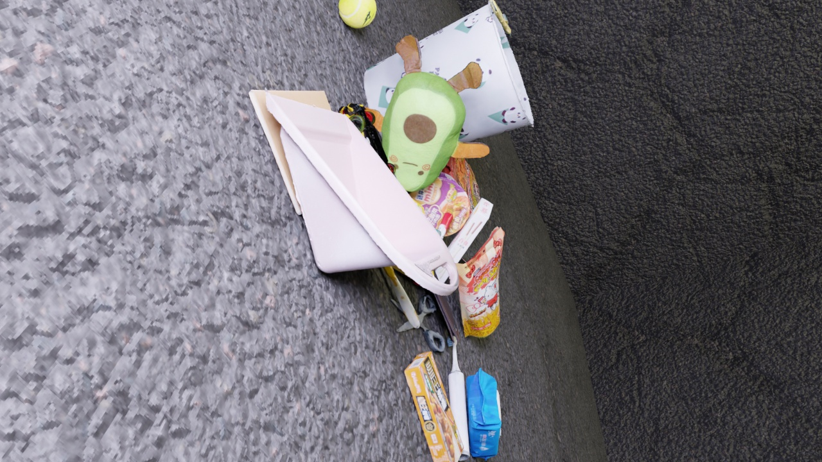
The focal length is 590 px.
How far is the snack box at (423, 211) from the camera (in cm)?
94.2
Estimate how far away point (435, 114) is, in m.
0.88
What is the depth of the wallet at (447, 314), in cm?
100.6
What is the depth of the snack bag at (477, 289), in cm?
109.9
